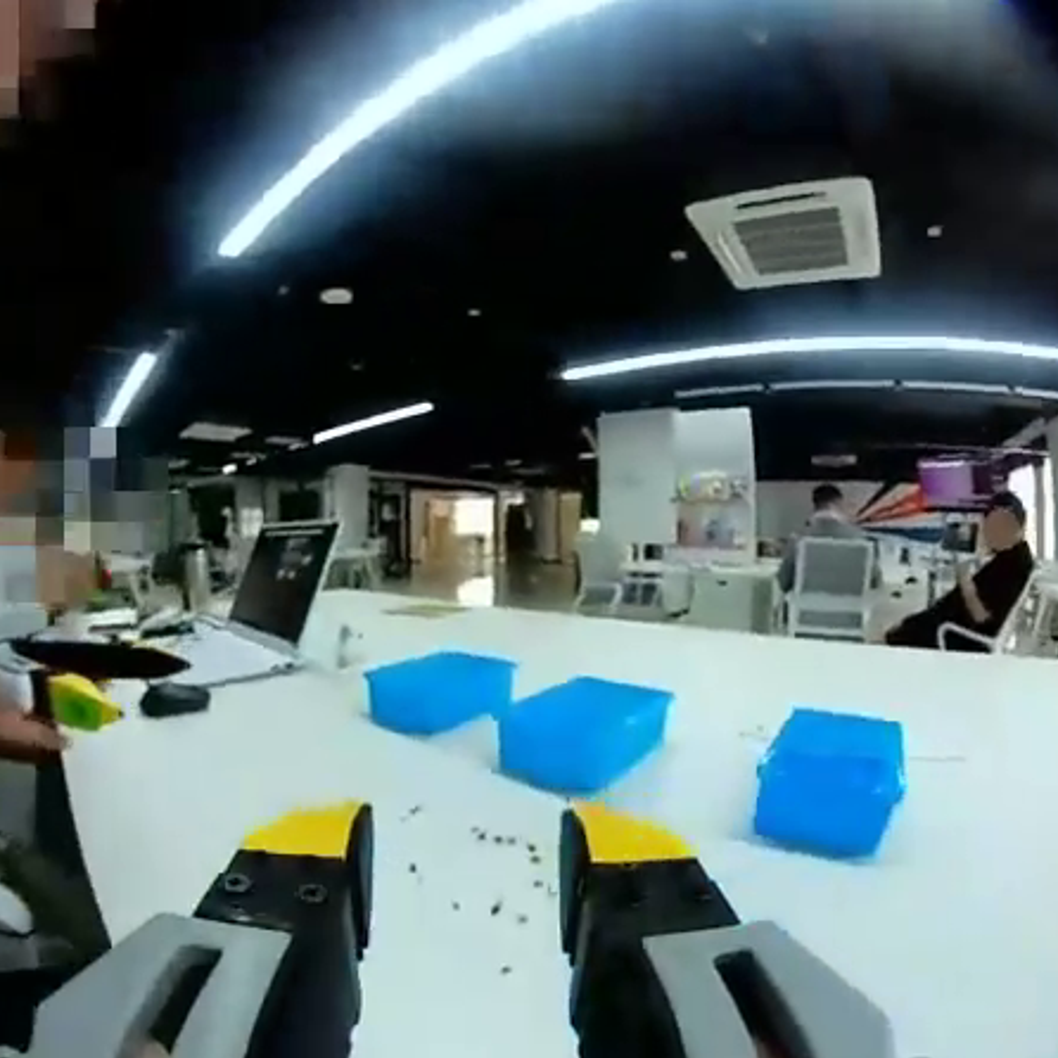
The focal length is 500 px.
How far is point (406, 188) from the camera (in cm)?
189.1
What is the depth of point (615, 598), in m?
2.904
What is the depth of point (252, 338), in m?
3.468
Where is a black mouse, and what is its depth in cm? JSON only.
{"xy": [176, 698], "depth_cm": 53.4}
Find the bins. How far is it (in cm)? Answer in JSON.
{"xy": [435, 691], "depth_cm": 52.1}
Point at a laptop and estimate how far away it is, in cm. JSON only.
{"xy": [264, 594], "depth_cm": 91.2}
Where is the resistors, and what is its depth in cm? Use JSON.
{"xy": [499, 838], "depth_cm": 32.6}
